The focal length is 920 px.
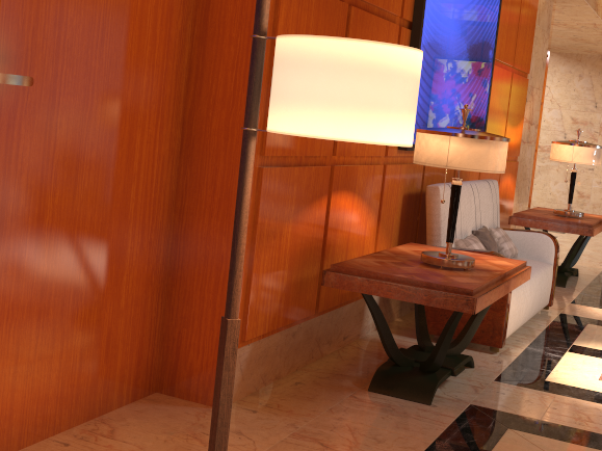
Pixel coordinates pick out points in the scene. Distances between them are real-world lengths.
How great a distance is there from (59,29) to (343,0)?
174 cm

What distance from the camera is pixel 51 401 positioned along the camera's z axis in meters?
3.42

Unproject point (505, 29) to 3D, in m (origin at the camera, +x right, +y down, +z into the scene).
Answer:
(1.71, -1.64, 7.65)

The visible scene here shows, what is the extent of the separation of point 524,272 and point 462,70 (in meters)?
1.96

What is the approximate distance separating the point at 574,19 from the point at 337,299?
7294mm

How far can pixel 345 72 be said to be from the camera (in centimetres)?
172

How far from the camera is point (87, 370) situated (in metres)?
3.59

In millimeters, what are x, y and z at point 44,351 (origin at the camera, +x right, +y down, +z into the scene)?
(-923, 453, 3333)

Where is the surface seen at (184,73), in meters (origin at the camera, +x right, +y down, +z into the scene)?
(-0.50, -0.65, 3.90)

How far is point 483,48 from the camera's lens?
22.5ft

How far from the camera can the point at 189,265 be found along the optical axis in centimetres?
398

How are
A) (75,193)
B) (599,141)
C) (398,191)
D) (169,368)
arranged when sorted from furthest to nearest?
1. (599,141)
2. (398,191)
3. (169,368)
4. (75,193)

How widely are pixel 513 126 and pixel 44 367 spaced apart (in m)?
6.04

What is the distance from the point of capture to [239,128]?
3.83 meters

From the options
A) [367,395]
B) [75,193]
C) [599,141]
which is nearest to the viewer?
[75,193]

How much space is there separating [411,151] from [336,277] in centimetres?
174

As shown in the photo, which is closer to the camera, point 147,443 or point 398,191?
point 147,443

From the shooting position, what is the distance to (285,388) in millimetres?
4352

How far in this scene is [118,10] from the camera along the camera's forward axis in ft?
11.2

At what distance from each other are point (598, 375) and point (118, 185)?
3051mm

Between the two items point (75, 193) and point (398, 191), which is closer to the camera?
point (75, 193)

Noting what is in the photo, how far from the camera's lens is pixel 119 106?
351cm

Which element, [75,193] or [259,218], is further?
[259,218]
